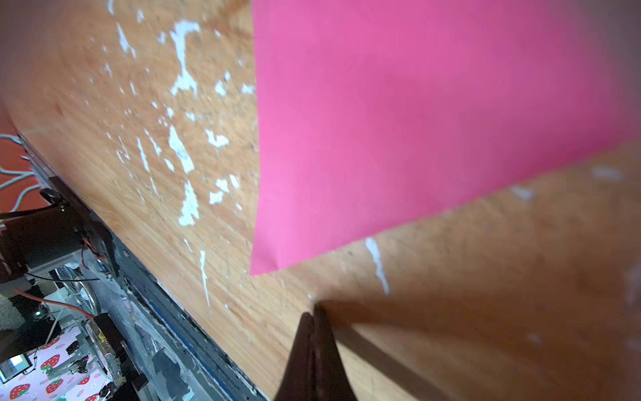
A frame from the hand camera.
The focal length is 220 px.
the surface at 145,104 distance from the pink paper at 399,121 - 5 inches
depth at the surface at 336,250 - 3 inches
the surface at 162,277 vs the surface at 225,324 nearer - The surface at 225,324
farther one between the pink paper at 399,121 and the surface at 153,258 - The surface at 153,258
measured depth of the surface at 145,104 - 5 inches
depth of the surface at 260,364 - 6 inches
